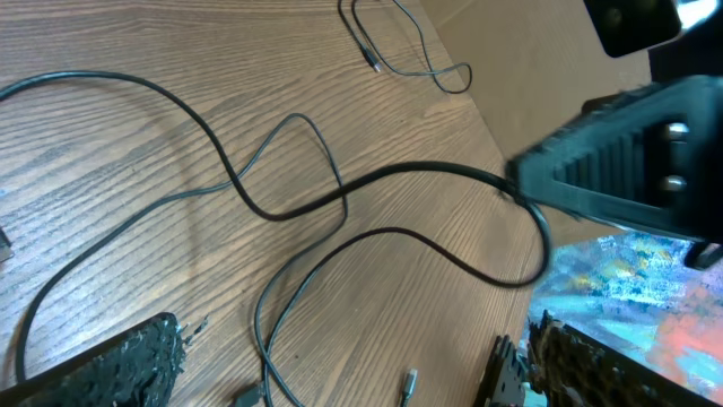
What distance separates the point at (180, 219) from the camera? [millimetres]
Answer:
Around 301 mm.
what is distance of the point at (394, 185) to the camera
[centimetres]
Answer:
It's roughly 52.6 cm from the lens.
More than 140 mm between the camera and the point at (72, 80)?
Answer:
Yes.
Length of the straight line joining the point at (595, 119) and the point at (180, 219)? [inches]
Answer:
Best guess: 11.6 in.
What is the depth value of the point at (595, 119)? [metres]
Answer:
It's 0.157 m away.
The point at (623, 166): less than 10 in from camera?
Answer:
Yes.
